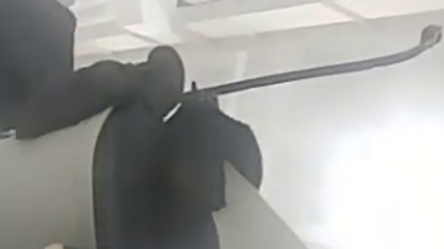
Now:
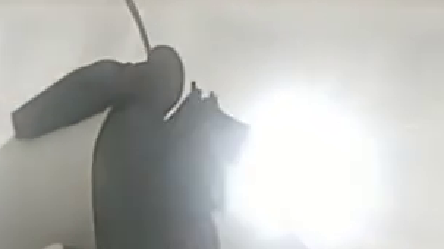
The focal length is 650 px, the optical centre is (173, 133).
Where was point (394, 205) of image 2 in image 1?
out of view
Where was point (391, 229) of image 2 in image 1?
out of view
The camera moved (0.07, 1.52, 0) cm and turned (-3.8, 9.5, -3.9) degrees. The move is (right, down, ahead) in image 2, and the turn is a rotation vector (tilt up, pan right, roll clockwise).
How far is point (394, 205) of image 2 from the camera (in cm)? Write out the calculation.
Same point in image 1: out of view, so can't triangulate
Estimated depth ≈ 554.7 cm
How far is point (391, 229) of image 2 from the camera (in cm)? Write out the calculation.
Same point in image 1: out of view, so can't triangulate
Estimated depth ≈ 551.9 cm
